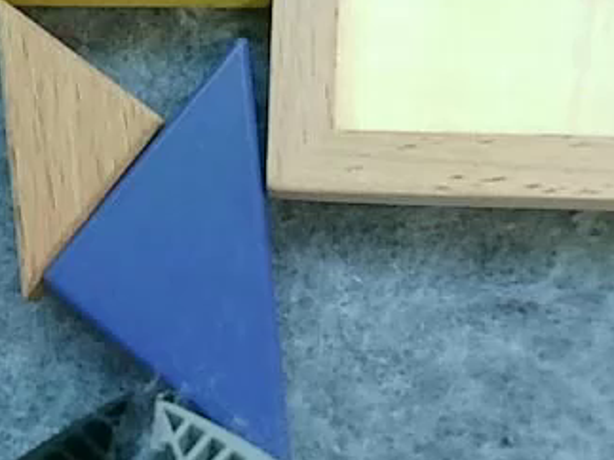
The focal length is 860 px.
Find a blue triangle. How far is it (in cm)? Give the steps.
Position in the image: (168, 267)
Opposite edges: (45, 271), (268, 249)
Size in pixels = sqrt((268 - 45)^2 + (271 - 249)^2) = 224 px
Real size: about 3.3 cm
Depth = focal length * real size / size in pixels = 860 * 3.3 / 224 = 12.7 cm
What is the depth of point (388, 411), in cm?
13.1
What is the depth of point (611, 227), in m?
0.130
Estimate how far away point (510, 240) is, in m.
0.131
